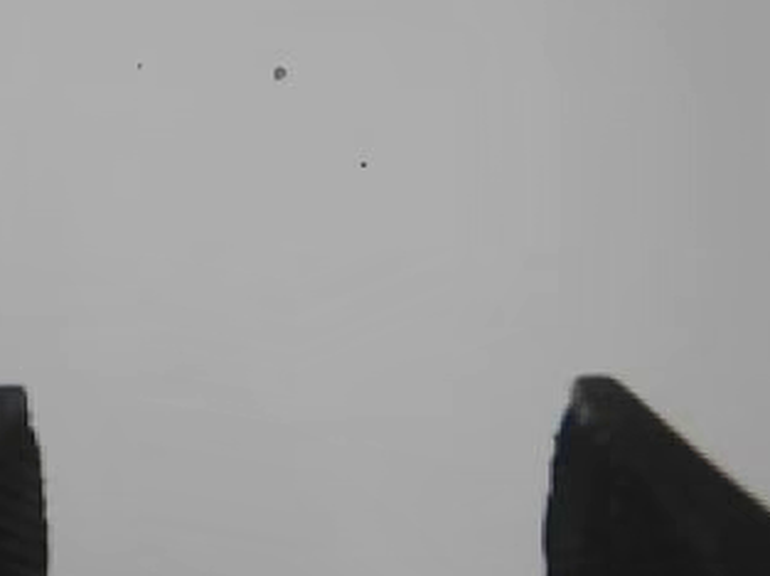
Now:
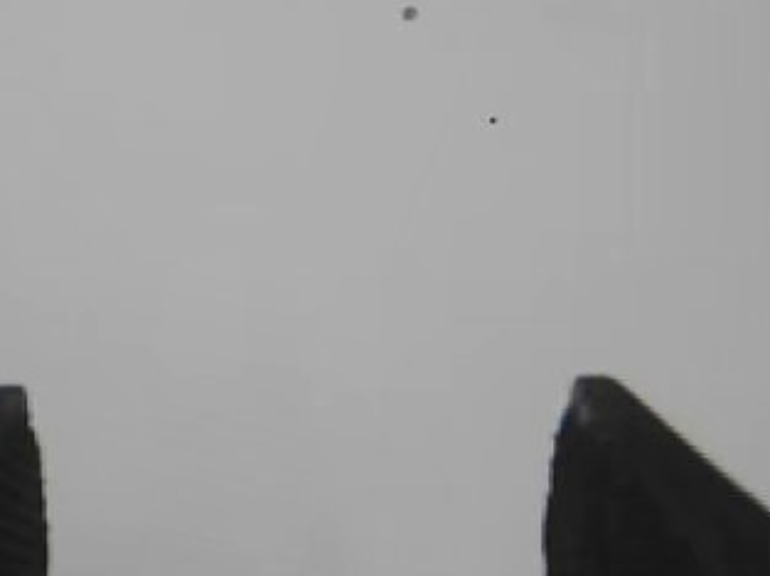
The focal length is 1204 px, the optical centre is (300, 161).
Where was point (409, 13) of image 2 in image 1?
[279, 73]
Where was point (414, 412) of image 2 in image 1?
[317, 435]
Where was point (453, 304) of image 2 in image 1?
[342, 333]
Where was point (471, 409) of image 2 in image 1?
[365, 426]
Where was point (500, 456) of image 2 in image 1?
[394, 464]
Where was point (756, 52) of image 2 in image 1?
[585, 71]
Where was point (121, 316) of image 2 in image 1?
[50, 384]
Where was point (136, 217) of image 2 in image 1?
[53, 292]
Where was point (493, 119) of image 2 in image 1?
[362, 160]
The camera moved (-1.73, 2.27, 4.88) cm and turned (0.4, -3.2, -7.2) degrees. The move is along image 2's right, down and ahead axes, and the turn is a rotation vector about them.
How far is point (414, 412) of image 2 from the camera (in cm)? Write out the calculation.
Match in image 1: (317, 435)
Lens distortion: small
Without the rotation = (317, 435) rotated by (-0.4, 3.2, 7.2) degrees = (349, 448)
Parallax in x = 349 - 414 = -65 px
Pixels from centre = 349 - 300 = 49 px
Depth = (focal length * move right - pixels from centre * move ahead) / parallax = (1204 * (-1.73) - 49 * 4.88) / (-65) = (-2082.92 - 239.12) / (-65) = -2322.04 / (-65) = 35.7 cm
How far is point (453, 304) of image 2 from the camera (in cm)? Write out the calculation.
Match in image 1: (342, 333)
Lens distortion: small
Without the rotation = (342, 333) rotated by (-0.4, 3.2, 7.2) degrees = (387, 350)
Parallax in x = 387 - 453 = -66 px
Pixels from centre = 387 - 300 = 87 px
Depth = (focal length * move right - pixels from centre * move ahead) / parallax = (1204 * (-1.73) - 87 * 4.88) / (-66) = (-2082.92 - 424.56) / (-66) = -2507.48 / (-66) = 38.0 cm
